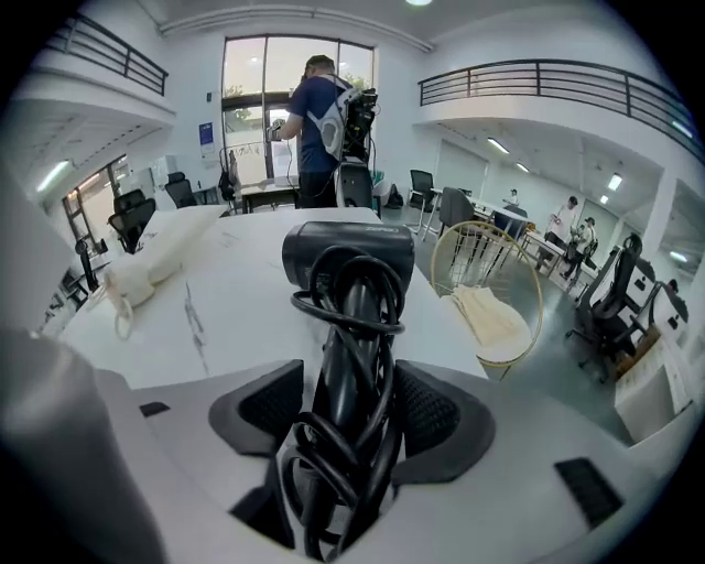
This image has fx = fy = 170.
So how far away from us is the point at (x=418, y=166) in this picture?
About 412.4 centimetres.
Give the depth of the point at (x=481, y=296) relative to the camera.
About 59.3 centimetres.
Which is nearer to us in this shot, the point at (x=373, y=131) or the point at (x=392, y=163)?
The point at (x=373, y=131).
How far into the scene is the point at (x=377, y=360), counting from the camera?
About 10.1 centimetres.
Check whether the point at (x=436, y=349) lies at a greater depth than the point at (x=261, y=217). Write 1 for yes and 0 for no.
0
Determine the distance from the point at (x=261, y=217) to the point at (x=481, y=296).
About 85.9 centimetres.
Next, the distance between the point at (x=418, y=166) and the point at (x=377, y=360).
About 556.3 centimetres.
